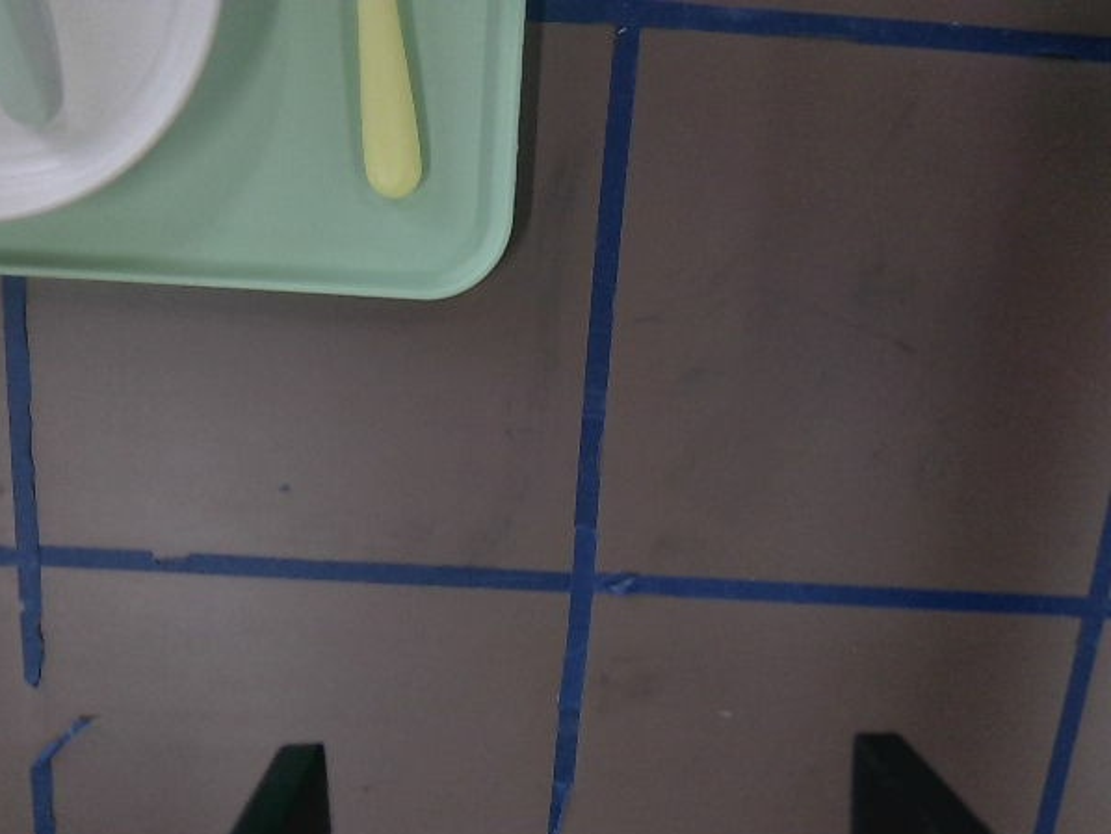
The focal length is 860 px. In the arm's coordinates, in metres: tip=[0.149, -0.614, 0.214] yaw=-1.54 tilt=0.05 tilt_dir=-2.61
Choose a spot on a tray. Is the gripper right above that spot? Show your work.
Tray: at (253, 195)
Going straight down, the gripper lands at: (539, 507)
Error right in the picture: about -0.112 m
Error up in the picture: about 0.133 m
Picture right, in the arm's axes = (cos(yaw), sin(yaw)) = (cos(-1.54), sin(-1.54)) = (0.031, -1.000)
Picture up, in the arm's axes = (-sin(yaw), cos(yaw)) = (1.000, 0.031)
Move = error right * picture right + error up * picture up = -0.112 * (0.031, -1.000) + 0.133 * (1.000, 0.031) = (0.130, 0.116) m
Target = tip + move = (0.149, -0.614) + (0.130, 0.116) = (0.279, -0.498) m
Length of the move = sqrt(0.130^2 + 0.116^2) = 0.174 m
Lined up (within 0.02 m)? 0.174 >= 0.02, so no
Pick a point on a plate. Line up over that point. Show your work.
Plate: at (134, 56)
Going straight down, the gripper lands at: (539, 507)
Error right in the picture: about -0.151 m
Error up in the picture: about 0.184 m
Picture right, in the arm's axes = (cos(yaw), sin(yaw)) = (cos(-1.54), sin(-1.54)) = (0.031, -1.000)
Picture up, in the arm's axes = (-sin(yaw), cos(yaw)) = (1.000, 0.031)
Move = error right * picture right + error up * picture up = -0.151 * (0.031, -1.000) + 0.184 * (1.000, 0.031) = (0.179, 0.157) m
Target = tip + move = (0.149, -0.614) + (0.179, 0.157) = (0.328, -0.457) m
Length of the move = sqrt(0.179^2 + 0.157^2) = 0.238 m
Lined up before the move (within 0.02 m)? 0.238 >= 0.02, so no
